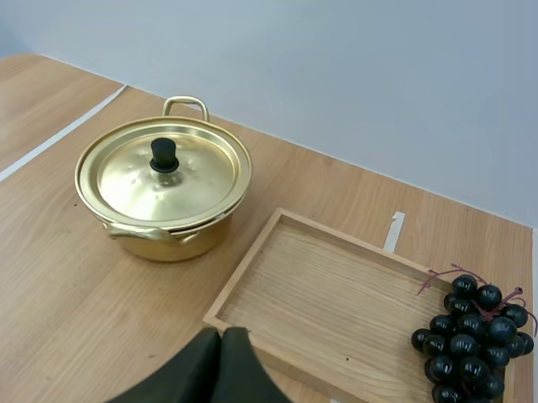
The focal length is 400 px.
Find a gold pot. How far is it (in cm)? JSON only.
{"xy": [165, 179], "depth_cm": 37.7}
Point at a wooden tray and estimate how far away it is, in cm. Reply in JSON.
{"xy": [329, 306], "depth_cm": 38.3}
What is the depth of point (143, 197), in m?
0.36
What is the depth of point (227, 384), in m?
0.08
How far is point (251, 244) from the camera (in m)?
0.43
